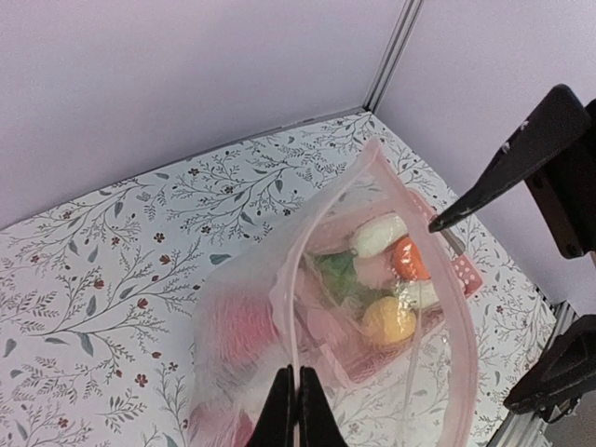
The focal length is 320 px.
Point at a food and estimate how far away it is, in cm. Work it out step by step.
Position in the image: (408, 265)
Endpoints: (398, 241), (415, 280)
Size in pixels = √((415 − 398)² + (280 − 241)²) = 43 px
Physical size ≈ 6.5 cm
Distance from the camera = focal length × physical size / size in pixels = 320 × 6.5 / 43 = 48.4 cm
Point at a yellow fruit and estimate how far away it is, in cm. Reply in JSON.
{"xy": [387, 323], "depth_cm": 40.7}
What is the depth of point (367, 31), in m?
0.605
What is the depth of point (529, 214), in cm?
58.7
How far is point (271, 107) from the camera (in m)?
0.625
